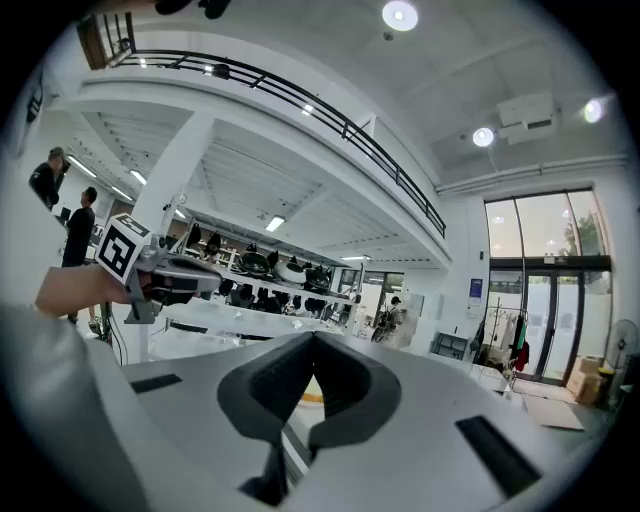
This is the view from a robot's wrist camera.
Prompt: If I'm looking through this camera, how far away is point 355,120?
Response: 2.70 metres

Prompt: If I'm looking through this camera, how far away is point 284,202?
Response: 2.71 metres

Prompt: If I'm looking through this camera, how far away is point 259,295?
Response: 1.74 metres

Prompt: If I'm looking through this camera, how far away is point 397,159?
Response: 2.78 metres

Prompt: If I'm looking through this camera, how far away is point 404,176?
Response: 2.51 metres

Prompt: If I'm looking through this camera, how far away is point 376,252?
Response: 4.44 metres

Prompt: Checking: how far is point 404,176 from point 380,321?
Response: 3.26 metres

